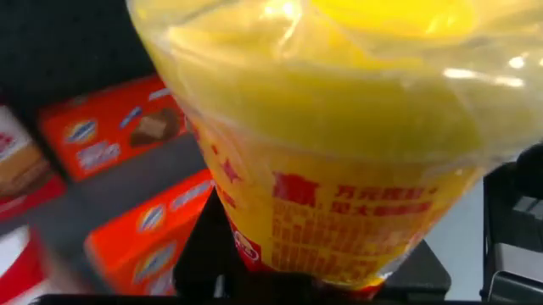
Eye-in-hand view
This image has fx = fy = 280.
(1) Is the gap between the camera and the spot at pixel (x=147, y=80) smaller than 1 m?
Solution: Yes
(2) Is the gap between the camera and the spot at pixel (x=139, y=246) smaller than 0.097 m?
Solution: No
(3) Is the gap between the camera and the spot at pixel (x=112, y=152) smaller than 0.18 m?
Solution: No
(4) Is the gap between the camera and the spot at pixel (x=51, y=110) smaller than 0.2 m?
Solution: No
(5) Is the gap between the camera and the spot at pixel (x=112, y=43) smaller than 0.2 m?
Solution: No
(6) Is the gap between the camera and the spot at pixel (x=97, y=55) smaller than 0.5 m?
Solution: Yes
